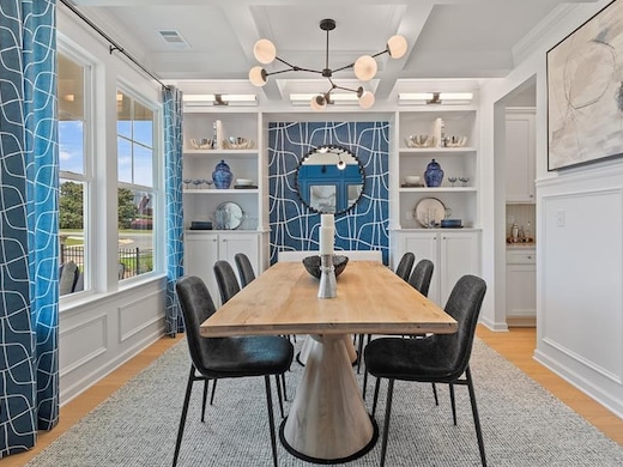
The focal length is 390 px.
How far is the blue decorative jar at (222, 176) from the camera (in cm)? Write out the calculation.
Edges: (222, 159), (222, 189)
True size ≈ 35.4 cm
Apparent size = 189 - 159 = 30 px
Depth = focal length × true size / apparent size = 390 × 35.4 / 30 = 460.2 cm
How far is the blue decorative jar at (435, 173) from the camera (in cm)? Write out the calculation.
Edges: (433, 159), (433, 187)
True size ≈ 34.2 cm
Apparent size = 187 - 159 = 28 px
Depth = focal length × true size / apparent size = 390 × 34.2 / 28 = 476.4 cm
